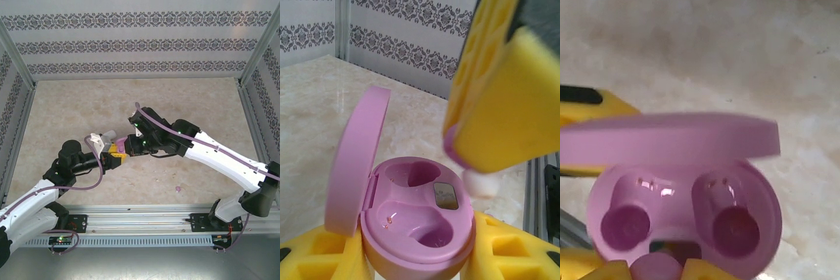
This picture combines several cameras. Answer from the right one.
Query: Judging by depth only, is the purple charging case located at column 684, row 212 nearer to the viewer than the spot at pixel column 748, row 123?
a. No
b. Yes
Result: a
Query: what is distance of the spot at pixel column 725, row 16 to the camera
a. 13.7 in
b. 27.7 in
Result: a
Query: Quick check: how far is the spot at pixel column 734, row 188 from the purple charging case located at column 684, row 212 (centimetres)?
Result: 1.6 cm
